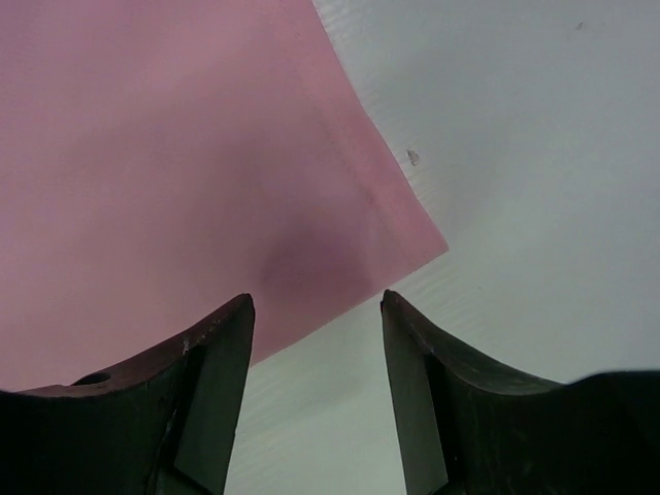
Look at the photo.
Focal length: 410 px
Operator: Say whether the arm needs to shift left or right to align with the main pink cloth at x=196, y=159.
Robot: left
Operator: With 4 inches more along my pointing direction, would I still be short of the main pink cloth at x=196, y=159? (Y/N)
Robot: N
